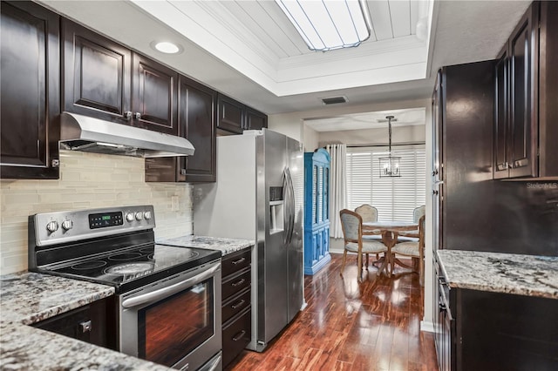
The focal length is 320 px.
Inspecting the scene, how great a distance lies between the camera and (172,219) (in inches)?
107

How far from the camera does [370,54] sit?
2729mm

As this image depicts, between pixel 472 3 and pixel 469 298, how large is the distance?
4.47ft

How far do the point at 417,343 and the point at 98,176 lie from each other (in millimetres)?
2807

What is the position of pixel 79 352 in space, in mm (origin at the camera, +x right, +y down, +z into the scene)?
(-502, 421, 814)

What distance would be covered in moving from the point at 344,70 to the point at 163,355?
2.50 meters

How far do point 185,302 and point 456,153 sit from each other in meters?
1.96

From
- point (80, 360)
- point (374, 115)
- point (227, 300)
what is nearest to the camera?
point (80, 360)

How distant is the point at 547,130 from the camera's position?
1356 mm

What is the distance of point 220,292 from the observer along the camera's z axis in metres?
2.19

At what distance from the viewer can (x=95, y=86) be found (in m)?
1.77

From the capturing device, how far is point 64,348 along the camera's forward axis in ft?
2.74

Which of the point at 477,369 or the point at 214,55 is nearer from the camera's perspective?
the point at 477,369

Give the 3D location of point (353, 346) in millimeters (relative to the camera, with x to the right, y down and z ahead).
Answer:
(626, 1350, 2711)

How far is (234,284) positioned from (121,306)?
3.38 feet

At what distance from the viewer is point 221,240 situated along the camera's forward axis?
104 inches

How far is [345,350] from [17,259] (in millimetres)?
2339

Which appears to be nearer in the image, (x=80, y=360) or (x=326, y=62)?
(x=80, y=360)

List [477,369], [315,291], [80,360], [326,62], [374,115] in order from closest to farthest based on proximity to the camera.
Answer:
[80,360]
[477,369]
[326,62]
[315,291]
[374,115]

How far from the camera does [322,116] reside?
363cm

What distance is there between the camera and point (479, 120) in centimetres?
209

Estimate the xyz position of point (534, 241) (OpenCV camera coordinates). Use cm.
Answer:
(156, 34, 197)

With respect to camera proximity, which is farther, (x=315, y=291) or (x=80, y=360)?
(x=315, y=291)
